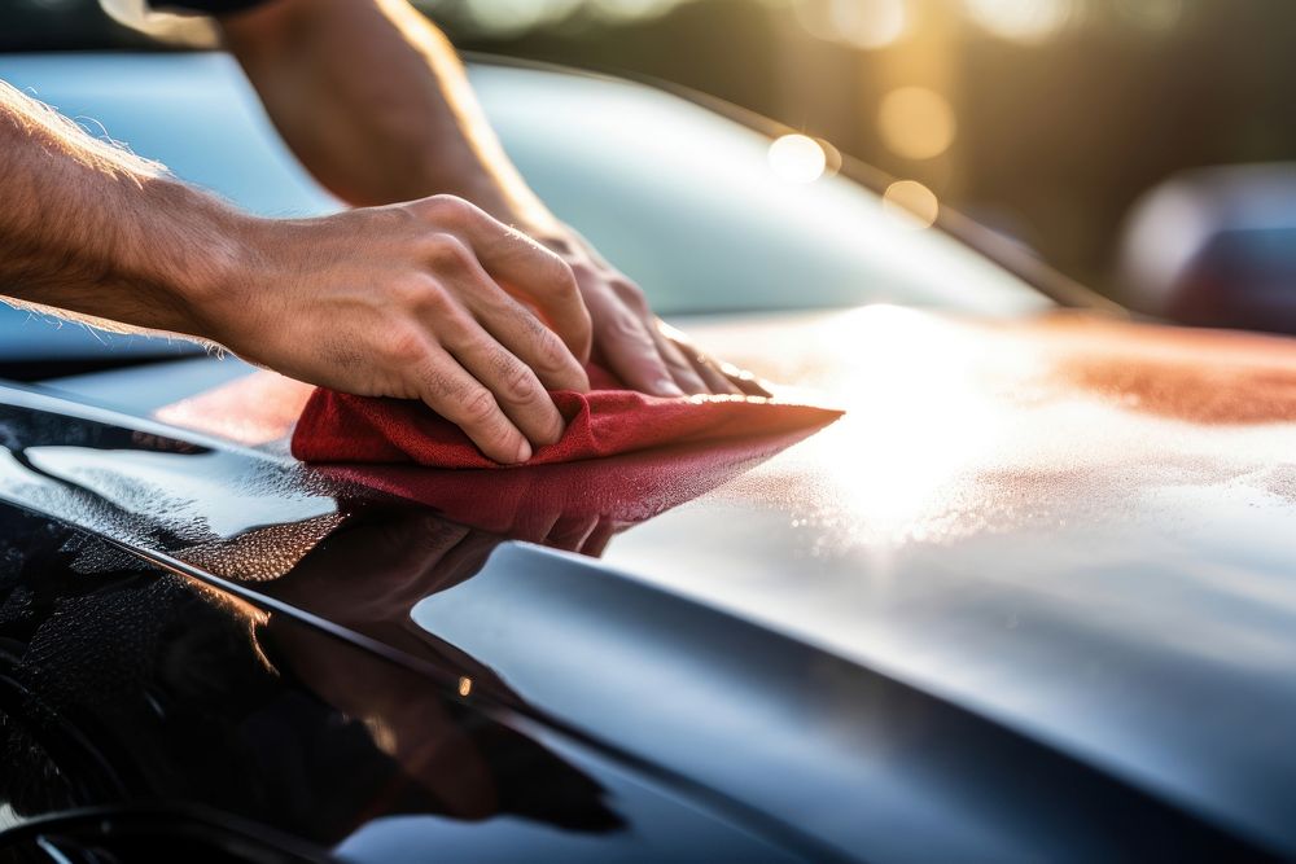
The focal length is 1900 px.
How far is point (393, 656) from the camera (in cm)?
68.5
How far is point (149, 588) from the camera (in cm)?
75.4
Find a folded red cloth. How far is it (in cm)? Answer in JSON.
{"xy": [581, 437], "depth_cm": 85.9}
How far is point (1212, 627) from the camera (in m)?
0.678
